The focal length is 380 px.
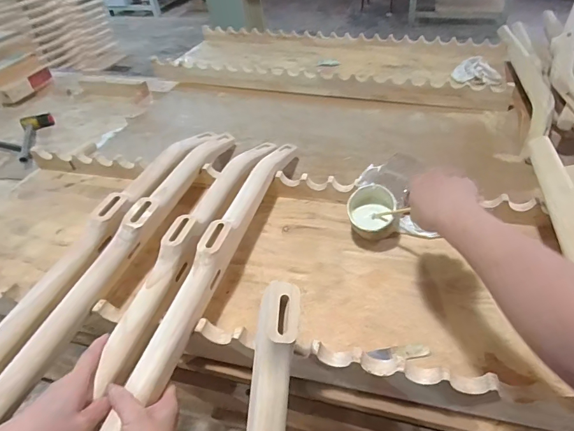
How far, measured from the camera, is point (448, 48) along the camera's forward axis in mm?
1151

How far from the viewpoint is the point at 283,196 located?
2.433 ft

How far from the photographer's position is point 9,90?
152.7cm

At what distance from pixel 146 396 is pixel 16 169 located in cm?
110.9

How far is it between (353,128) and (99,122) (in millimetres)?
935

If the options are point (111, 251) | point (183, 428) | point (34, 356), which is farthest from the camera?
point (183, 428)

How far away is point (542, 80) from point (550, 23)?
1.180 ft

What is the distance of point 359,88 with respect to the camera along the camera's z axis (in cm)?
103.1

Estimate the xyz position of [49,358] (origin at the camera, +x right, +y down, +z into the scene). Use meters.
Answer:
(-0.288, 0.175, 0.492)

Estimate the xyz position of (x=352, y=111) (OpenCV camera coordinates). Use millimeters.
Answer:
(184, -286, 1049)

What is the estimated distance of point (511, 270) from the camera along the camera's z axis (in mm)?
319

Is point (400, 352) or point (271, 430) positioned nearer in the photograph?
point (271, 430)

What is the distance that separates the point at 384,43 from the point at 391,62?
4.26 inches

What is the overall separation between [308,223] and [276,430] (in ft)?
1.254

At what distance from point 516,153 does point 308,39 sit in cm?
80.1

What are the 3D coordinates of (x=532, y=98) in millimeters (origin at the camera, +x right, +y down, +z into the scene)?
(583, -278, 867)

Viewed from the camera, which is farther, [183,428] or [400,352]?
[183,428]

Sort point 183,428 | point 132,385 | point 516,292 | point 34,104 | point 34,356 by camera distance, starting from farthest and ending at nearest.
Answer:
1. point 34,104
2. point 183,428
3. point 34,356
4. point 132,385
5. point 516,292

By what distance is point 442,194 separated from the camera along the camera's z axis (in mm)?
412

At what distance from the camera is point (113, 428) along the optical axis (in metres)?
0.392

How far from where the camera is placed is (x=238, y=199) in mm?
623

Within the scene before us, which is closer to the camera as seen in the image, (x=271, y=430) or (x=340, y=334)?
(x=271, y=430)

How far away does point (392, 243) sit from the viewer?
2.058 feet
